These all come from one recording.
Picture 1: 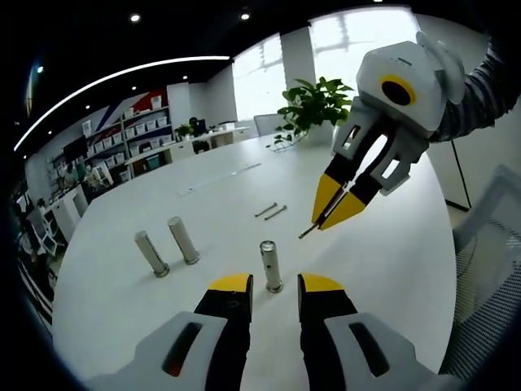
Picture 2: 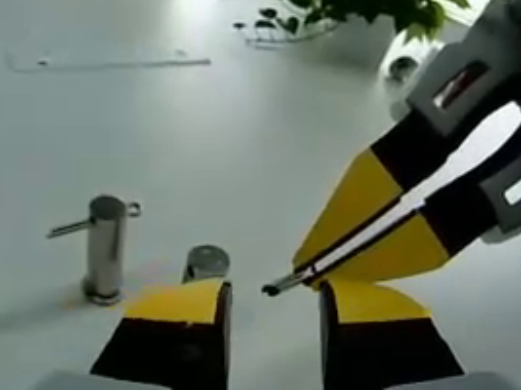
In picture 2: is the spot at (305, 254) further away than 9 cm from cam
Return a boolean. true
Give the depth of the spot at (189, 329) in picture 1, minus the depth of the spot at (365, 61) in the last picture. -83.2 cm
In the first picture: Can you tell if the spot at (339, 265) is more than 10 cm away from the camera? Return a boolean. true
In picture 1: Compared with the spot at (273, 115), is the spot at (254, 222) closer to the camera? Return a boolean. true
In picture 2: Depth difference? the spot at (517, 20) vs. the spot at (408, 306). ~2.7 cm
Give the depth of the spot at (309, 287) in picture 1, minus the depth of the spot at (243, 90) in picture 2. -45.7 cm
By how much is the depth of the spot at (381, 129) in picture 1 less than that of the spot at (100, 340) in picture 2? 7.6 cm
